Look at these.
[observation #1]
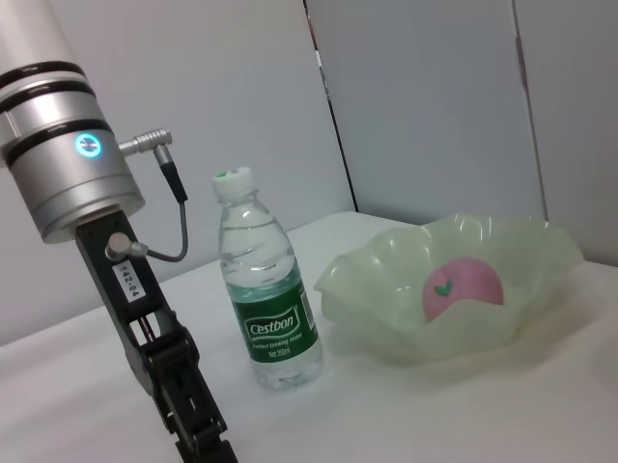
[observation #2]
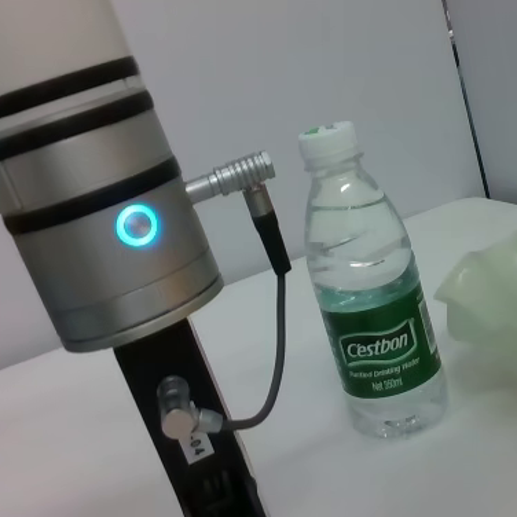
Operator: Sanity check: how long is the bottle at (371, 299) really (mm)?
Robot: 178 mm
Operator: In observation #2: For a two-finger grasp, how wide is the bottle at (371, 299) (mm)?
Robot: 58 mm
